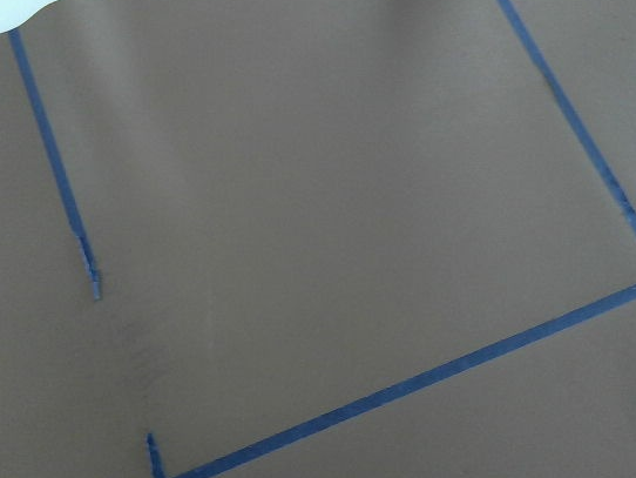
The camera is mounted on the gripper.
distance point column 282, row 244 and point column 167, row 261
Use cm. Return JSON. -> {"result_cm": 9.0}
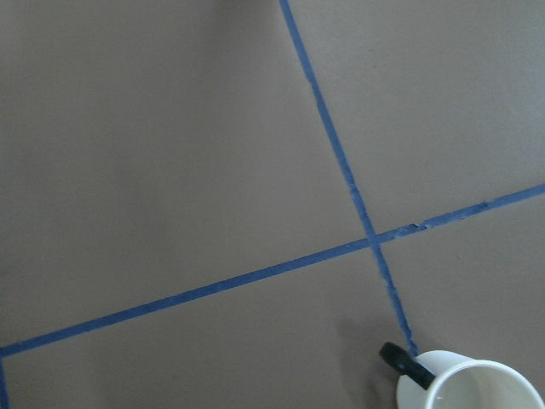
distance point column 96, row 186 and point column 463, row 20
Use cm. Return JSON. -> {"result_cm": 45.8}
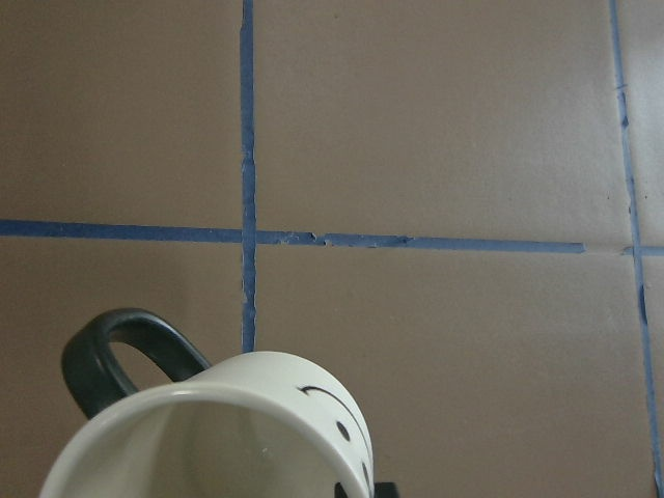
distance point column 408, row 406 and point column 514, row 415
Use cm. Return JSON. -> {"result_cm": 10.2}
